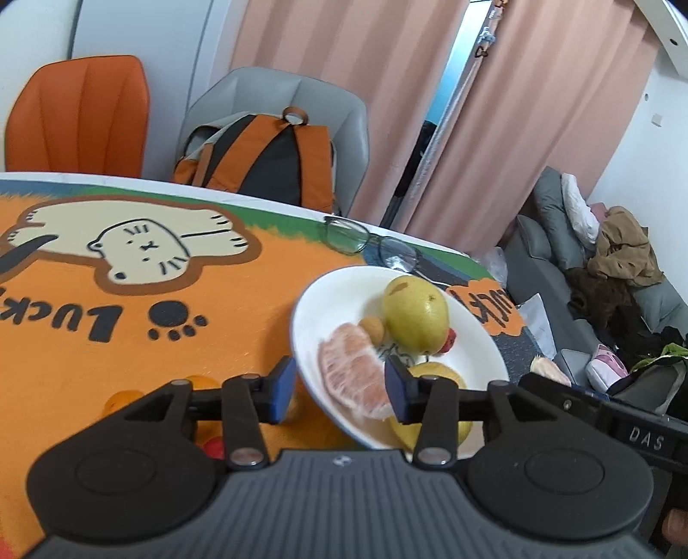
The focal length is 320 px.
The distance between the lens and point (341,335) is 0.248 m.
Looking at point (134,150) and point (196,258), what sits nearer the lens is point (196,258).
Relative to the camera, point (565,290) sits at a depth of 1.483 m.
